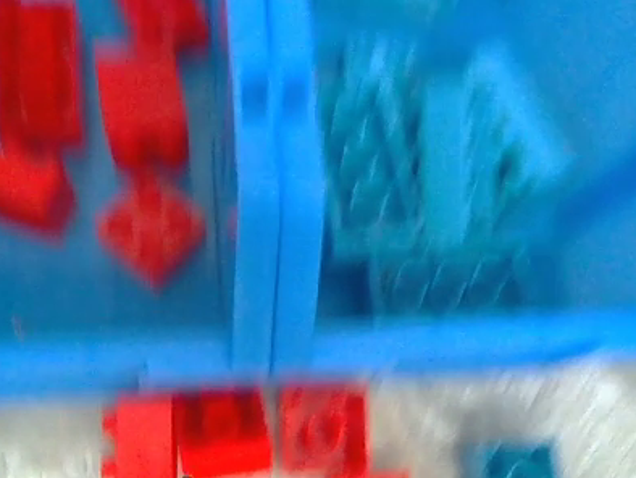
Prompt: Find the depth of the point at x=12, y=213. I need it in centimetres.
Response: 24.1 cm.

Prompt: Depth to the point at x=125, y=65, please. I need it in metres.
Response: Approximately 0.252 m.

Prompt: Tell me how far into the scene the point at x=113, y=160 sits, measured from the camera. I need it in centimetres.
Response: About 26.4 cm from the camera.

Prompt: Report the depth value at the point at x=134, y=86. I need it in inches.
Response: Around 9.8 in.

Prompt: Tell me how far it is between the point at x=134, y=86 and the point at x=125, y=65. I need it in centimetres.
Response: Close to 1.0 cm.

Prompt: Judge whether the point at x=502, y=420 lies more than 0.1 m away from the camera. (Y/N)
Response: Y

